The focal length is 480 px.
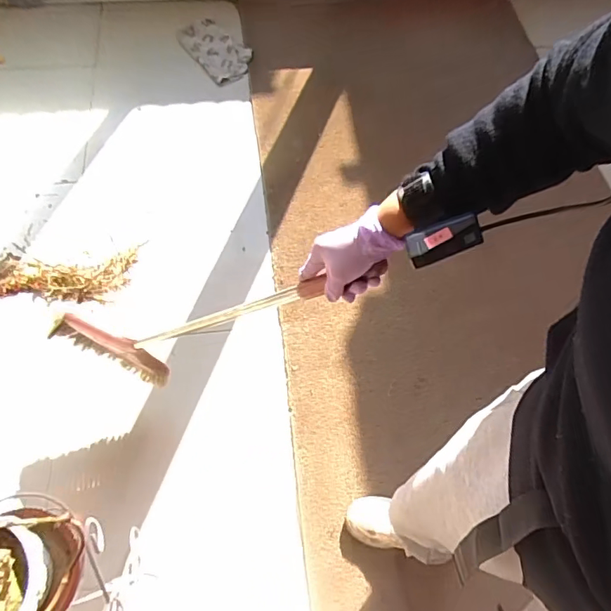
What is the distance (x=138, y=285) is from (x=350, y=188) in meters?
0.78

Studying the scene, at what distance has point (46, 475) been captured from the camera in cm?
122.8

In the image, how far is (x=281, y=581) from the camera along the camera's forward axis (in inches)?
46.91

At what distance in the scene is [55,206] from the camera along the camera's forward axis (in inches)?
65.59

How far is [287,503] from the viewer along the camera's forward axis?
1265 mm

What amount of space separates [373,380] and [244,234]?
63.7cm

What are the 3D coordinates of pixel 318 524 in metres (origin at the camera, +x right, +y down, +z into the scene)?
(0.031, 0.532, 1.173)

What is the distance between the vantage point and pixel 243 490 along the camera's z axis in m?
1.25

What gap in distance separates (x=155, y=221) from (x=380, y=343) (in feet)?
2.87

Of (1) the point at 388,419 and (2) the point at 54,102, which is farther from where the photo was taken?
(2) the point at 54,102

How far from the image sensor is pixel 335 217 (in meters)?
1.64

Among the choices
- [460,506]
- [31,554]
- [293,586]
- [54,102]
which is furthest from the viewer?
[54,102]

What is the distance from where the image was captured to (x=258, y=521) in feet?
4.05

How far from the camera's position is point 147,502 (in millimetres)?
1244

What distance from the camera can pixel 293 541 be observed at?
4.039 ft

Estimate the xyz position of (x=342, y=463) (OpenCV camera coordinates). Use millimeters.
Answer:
(95, 407, 1250)

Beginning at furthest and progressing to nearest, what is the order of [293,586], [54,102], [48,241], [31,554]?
[54,102], [48,241], [293,586], [31,554]

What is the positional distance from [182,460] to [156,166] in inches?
41.86

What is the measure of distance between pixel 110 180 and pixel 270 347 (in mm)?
865

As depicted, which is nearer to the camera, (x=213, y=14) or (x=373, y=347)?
(x=373, y=347)

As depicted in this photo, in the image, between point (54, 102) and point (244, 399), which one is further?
point (54, 102)

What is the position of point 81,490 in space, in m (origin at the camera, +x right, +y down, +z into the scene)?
(-0.560, 0.462, 1.208)

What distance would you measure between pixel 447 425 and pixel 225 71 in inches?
64.32
